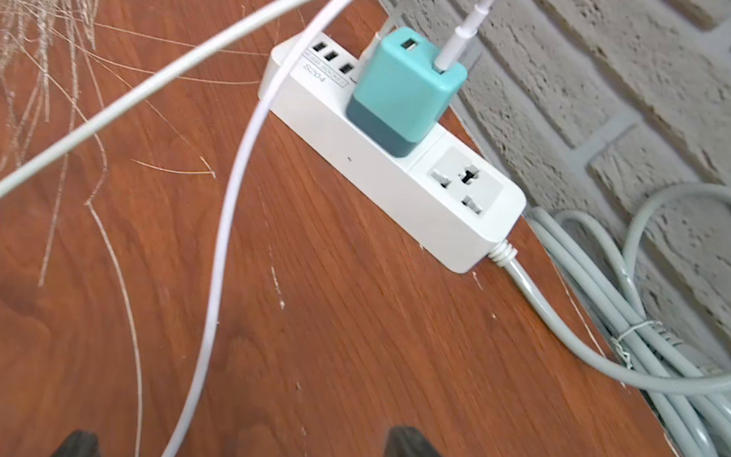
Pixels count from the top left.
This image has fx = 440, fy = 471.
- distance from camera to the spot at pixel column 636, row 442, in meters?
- Roughly 0.260m.
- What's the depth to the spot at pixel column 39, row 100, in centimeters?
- 20.1cm.
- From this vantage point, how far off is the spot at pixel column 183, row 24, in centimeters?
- It's 28.0cm away.
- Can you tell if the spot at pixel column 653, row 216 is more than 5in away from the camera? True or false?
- True
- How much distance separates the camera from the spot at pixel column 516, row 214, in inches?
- The camera is 10.3in from the spot at pixel column 516, row 214.
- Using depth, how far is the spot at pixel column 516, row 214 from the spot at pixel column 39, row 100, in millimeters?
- About 263mm.
